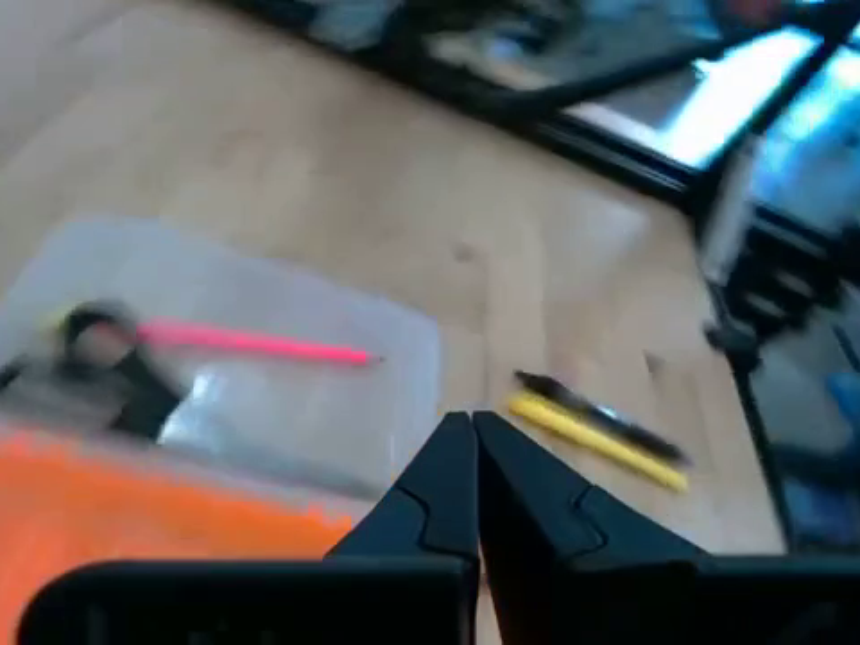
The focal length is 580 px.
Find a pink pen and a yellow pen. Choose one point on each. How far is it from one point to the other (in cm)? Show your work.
Pink pen: at (163, 332), depth ≈ 30.2 cm
Yellow pen: at (529, 405), depth ≈ 35.4 cm
Gap in the image plane ≈ 20.6 cm
Depth gap = 35.4 − 30.2 = 5.2 cm
Total distance = √(gap in the image plane² + depth gap²) = √(20.6² + 5.2²) = 21.2 cm
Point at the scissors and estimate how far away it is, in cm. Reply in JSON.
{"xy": [104, 378], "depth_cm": 26.8}
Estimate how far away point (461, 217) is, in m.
0.453
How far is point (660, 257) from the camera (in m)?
0.515
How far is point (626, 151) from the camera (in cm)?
57.3
